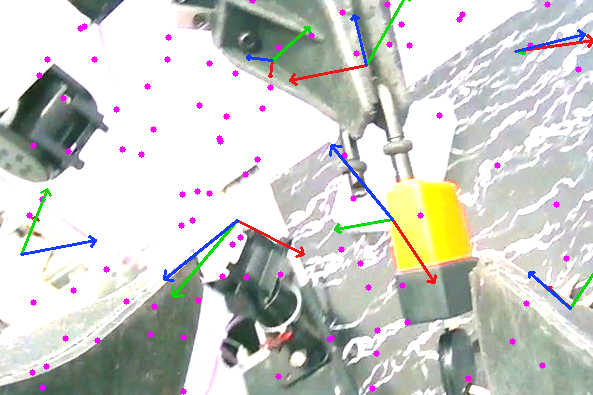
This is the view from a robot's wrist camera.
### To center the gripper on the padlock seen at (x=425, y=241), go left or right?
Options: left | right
right

